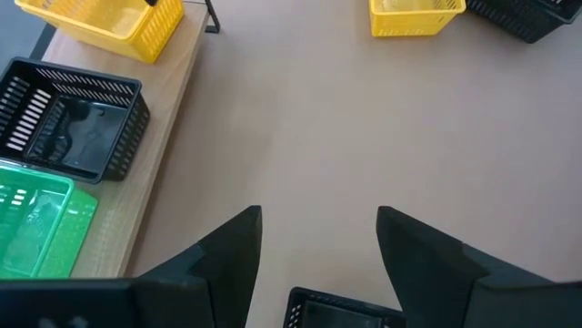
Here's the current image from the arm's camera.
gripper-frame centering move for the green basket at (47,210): 29.0 cm left; 10.3 cm down
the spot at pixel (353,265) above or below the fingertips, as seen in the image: below
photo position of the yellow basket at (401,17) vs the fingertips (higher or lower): higher
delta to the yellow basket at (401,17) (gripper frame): 13.2 cm right; 10.9 cm up; 33.8 cm forward
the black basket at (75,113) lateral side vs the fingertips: left
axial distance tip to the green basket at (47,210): 19.7 cm
